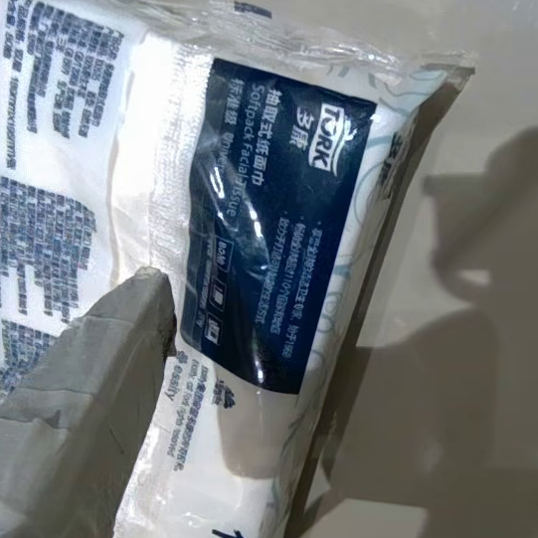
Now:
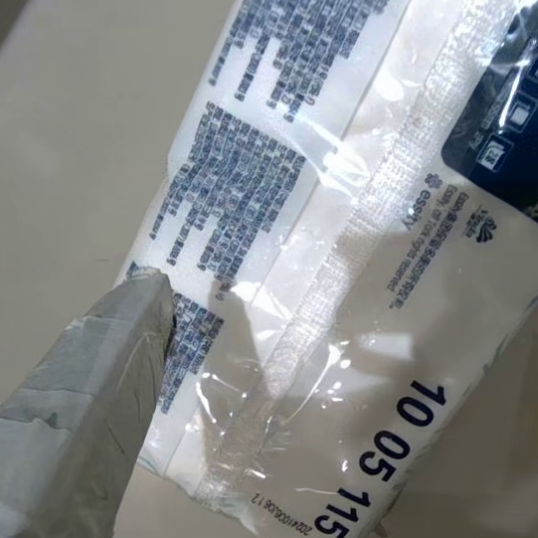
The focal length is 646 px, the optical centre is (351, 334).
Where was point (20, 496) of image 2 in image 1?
on the gripper
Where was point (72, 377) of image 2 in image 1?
on the gripper
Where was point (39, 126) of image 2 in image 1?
out of view
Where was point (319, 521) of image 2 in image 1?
out of view
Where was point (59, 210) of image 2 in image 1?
out of view
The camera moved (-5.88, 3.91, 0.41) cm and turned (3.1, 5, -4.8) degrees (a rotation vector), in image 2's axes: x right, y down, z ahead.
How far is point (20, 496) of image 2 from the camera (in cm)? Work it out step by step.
In image 1: it moves with the camera, so can't triangulate
Depth by eye ≈ 8.2 cm
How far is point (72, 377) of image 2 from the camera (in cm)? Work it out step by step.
In image 1: it moves with the camera, so can't triangulate
Depth by eye ≈ 10.2 cm
